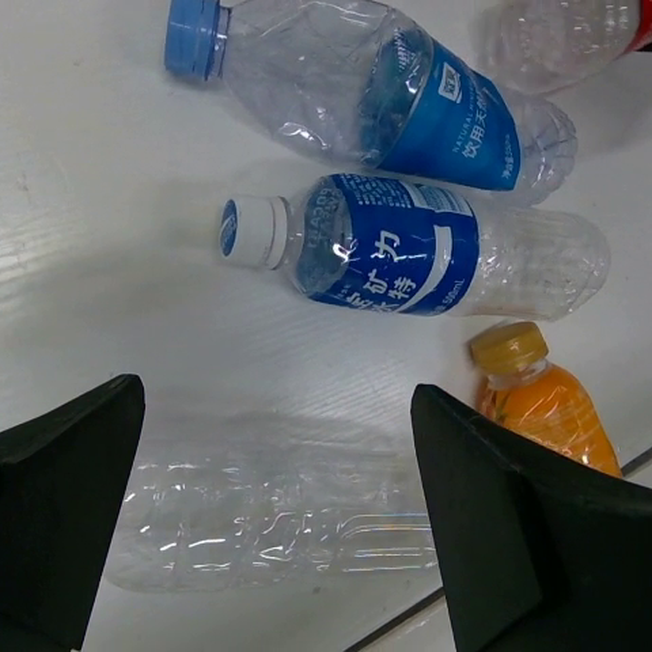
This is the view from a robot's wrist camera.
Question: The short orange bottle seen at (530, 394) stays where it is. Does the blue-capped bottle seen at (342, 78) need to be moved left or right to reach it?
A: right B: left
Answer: A

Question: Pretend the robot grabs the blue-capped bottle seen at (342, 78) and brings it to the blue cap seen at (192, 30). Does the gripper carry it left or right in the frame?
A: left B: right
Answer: A

